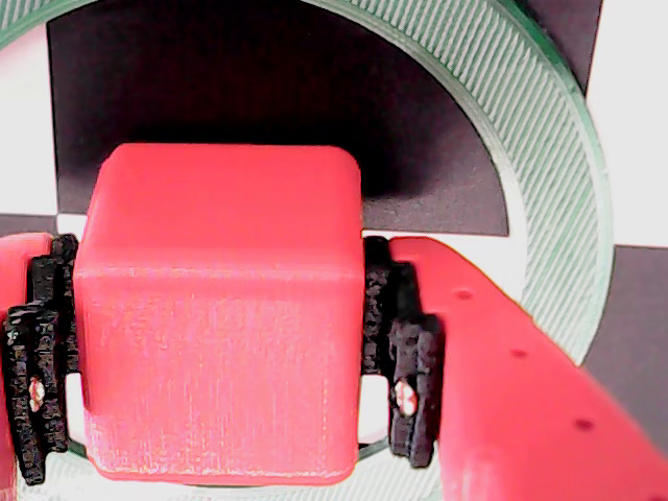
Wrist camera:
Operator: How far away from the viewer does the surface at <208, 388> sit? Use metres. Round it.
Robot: Approximately 0.12m
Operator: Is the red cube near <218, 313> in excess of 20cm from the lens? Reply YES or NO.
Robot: NO
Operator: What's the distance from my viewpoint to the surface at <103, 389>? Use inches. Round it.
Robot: Approximately 4in
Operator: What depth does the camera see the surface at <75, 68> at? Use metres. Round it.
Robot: Approximately 0.14m
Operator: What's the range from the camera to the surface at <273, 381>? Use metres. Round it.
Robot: Approximately 0.12m
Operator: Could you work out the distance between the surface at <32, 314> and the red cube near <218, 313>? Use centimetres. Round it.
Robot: Approximately 3cm
